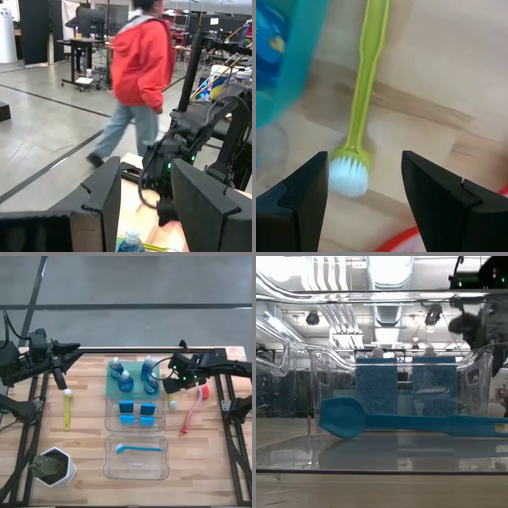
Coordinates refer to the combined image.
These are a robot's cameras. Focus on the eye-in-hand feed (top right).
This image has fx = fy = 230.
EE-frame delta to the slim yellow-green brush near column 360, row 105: 0.1 centimetres to the left, then 0.3 centimetres up, then 9.0 centimetres forward.
